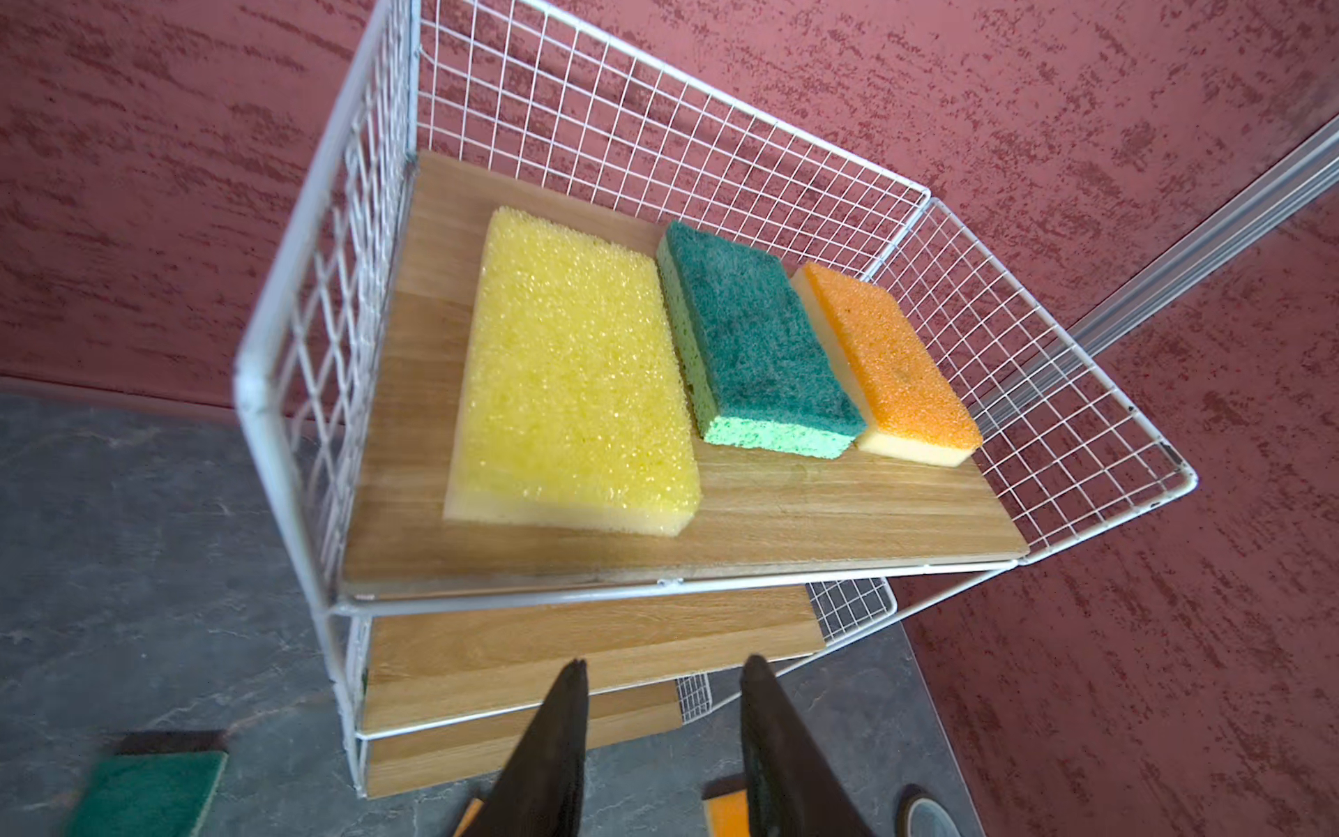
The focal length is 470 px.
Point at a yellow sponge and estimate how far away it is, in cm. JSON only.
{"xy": [574, 431], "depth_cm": 13.3}
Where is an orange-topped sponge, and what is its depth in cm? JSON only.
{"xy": [923, 428], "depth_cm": 21.9}
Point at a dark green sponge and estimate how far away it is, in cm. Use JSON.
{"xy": [769, 399], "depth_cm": 17.9}
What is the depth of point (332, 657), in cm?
13.2
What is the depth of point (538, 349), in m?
0.14
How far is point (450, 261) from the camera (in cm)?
18.2
